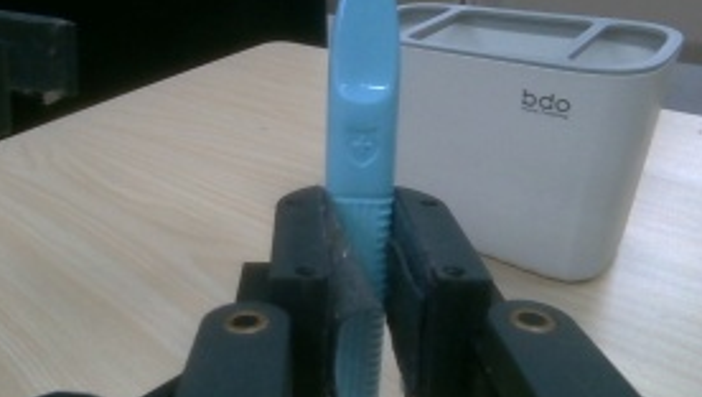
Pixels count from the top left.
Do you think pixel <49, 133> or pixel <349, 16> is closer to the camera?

pixel <349, 16>

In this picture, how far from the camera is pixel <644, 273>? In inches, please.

The camera is 12 inches from pixel <644, 273>.

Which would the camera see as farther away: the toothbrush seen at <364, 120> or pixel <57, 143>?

It's pixel <57, 143>.

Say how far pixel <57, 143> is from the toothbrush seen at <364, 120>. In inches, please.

About 18 inches, straight-line.

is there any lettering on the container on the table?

yes, it has dark letters printed near the top of its side.

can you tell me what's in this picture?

a dark gripper is holding a slim light blue object with a ridged grip upright over a light wood-look table, with a white divided holder marked bdo behind it.

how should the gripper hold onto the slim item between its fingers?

keep a steady, gentle squeeze on the ridged part so it doesn't slip or tilt.

